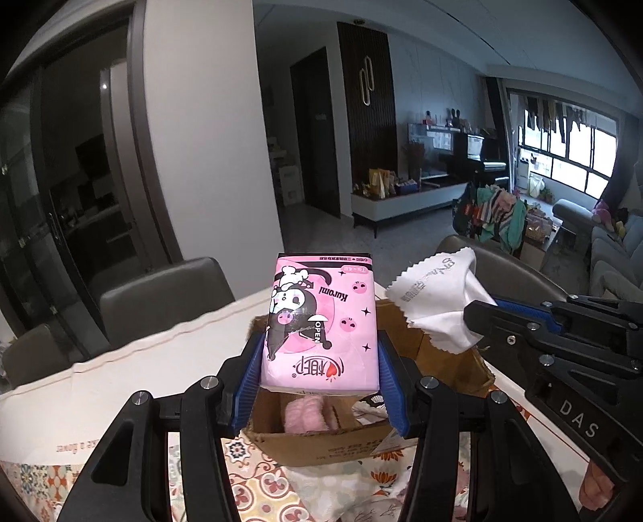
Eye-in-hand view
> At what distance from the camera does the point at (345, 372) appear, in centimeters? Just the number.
9.1
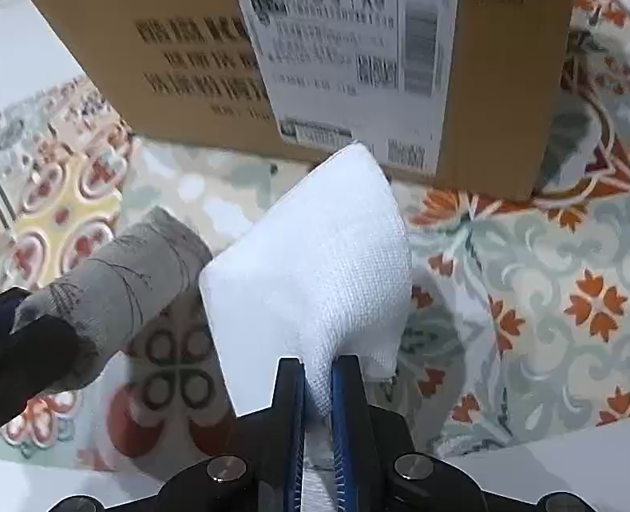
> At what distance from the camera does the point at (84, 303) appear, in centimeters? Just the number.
13.4
